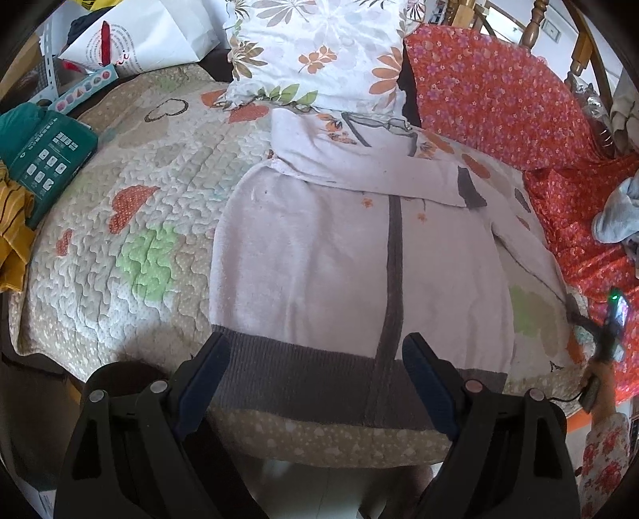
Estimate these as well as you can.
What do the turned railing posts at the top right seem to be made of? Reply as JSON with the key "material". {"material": "wood"}
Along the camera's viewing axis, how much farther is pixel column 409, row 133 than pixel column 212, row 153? Pixel column 409, row 133 is farther by 12.6 centimeters.
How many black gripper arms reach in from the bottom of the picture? There are two black gripper arms.
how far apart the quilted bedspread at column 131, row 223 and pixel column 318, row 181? approx 27.0 centimeters
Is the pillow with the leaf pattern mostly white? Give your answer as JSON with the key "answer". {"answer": "yes"}
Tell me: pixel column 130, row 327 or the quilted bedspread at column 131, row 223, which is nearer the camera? That would be pixel column 130, row 327.
